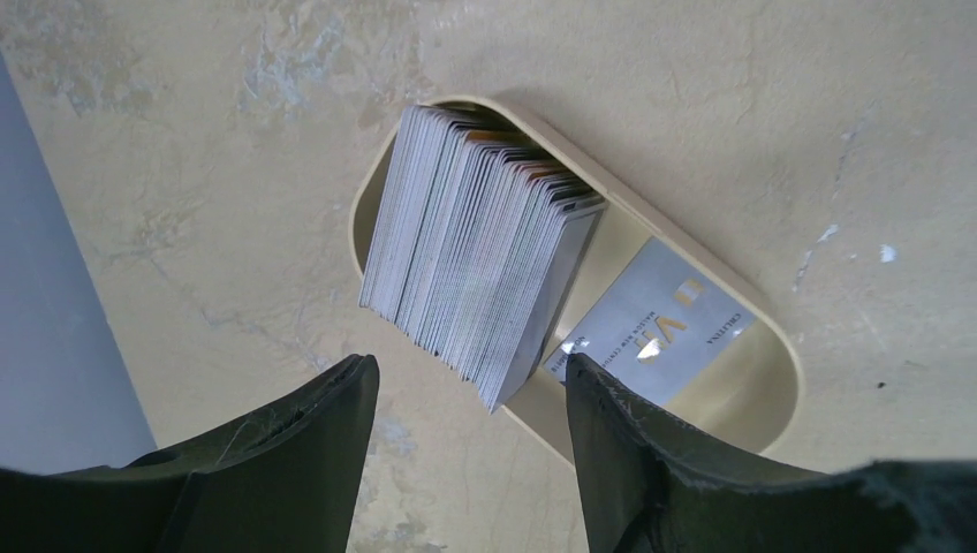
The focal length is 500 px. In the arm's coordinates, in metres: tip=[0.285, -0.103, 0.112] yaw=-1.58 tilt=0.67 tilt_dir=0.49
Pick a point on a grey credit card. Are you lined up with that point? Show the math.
Grey credit card: pixel (663, 322)
Where the gripper would land if lowered straight down: (511, 324)
Gap right in the picture ~ 0.052 m
Gap up in the picture ~ -0.010 m
Picture right, in the arm's axes = (cos(yaw), sin(yaw)) = (cos(-1.58), sin(-1.58)) = (-0.009, -1.000)
Picture up, in the arm's axes = (-sin(yaw), cos(yaw)) = (1.000, -0.009)
Move = gap right * picture right + gap up * picture up = 0.052 * (-0.009, -1.000) + (-0.010) * (1.000, -0.009) = (-0.010, -0.052) m
Goal = tip + move = (0.285, -0.103) + (-0.010, -0.052) = (0.275, -0.155) m
Length of the move = sqrt((-0.010)**2 + (-0.052)**2) = 0.053 m
Lined up (within 0.02 m)? 0.053 >= 0.02, so no
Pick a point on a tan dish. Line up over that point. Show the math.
Tan dish: pixel (737, 402)
Where the gripper would land if lowered straight down: (511, 324)
Gap right in the picture ~ 0.086 m
Gap up in the picture ~ -0.045 m
Picture right, in the arm's axes = (cos(yaw), sin(yaw)) = (cos(-1.58), sin(-1.58)) = (-0.009, -1.000)
Picture up, in the arm's axes = (-sin(yaw), cos(yaw)) = (1.000, -0.009)
Move = gap right * picture right + gap up * picture up = 0.086 * (-0.009, -1.000) + (-0.045) * (1.000, -0.009) = (-0.046, -0.086) m
Goal = tip + move = (0.285, -0.103) + (-0.046, -0.086) = (0.239, -0.189) m
Length of the move = sqrt((-0.046)**2 + (-0.086)**2) = 0.098 m
Lined up before the move (within 0.02 m)? 0.098 >= 0.02, so no
